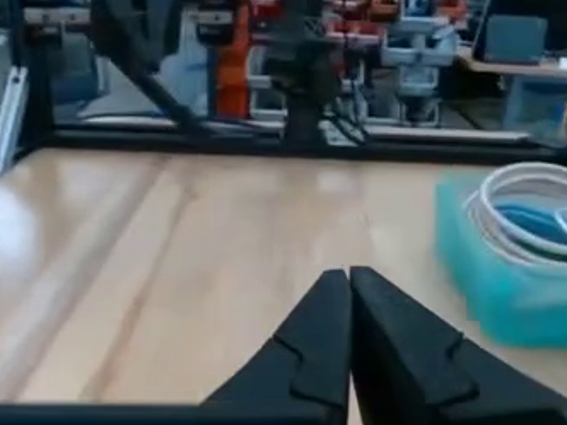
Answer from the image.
the spot at [291, 360] camera depth ... 6.8 cm
closest between the spot at [19, 99] and the spot at [197, 241] ... the spot at [197, 241]
depth of the spot at [542, 171] ... 48.5 cm
measured depth of the spot at [426, 246] ... 53.0 cm
